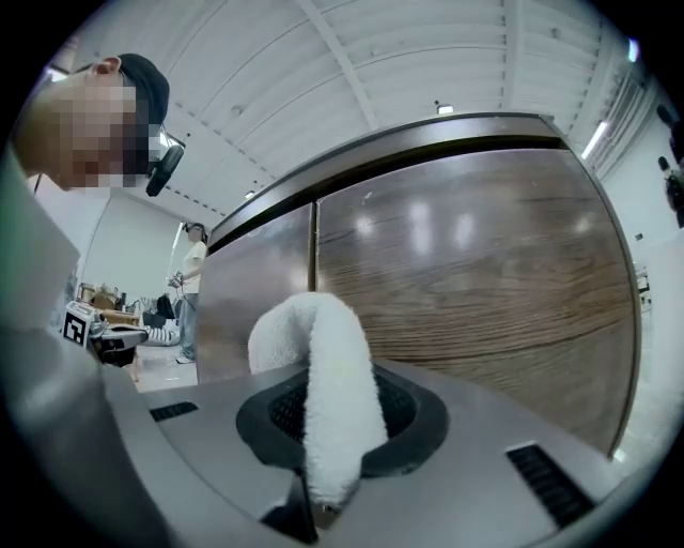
Looking at pixel (444, 351) and pixel (416, 245), the one further back is pixel (416, 245).
Pixel (452, 301) is at a depth of 12.2 centimeters.
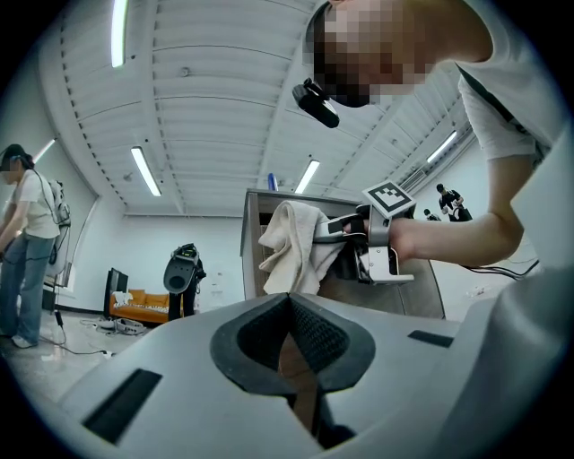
Looking at pixel (257, 168) and pixel (205, 197), the one further back is pixel (205, 197).
Pixel (362, 168) is at a depth of 306.9 centimeters.
